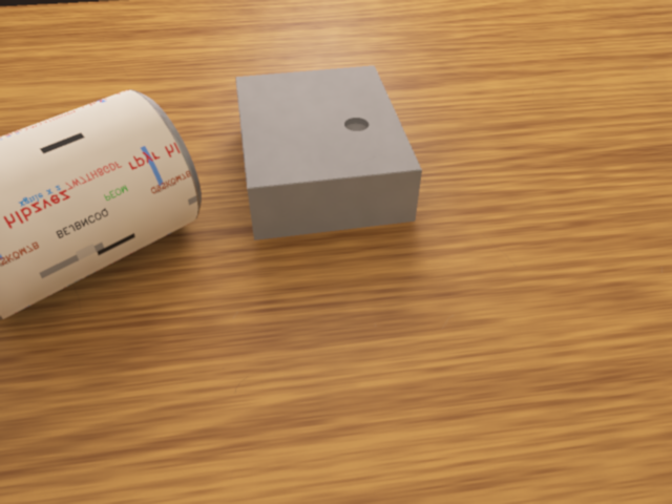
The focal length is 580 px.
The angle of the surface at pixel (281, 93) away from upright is 90 degrees.
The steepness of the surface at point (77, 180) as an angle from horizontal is 44 degrees.
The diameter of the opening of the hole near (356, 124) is 1.4 centimetres.
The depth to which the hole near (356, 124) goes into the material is 0.4 centimetres.
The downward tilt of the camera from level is 46 degrees.
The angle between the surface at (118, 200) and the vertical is 22 degrees.
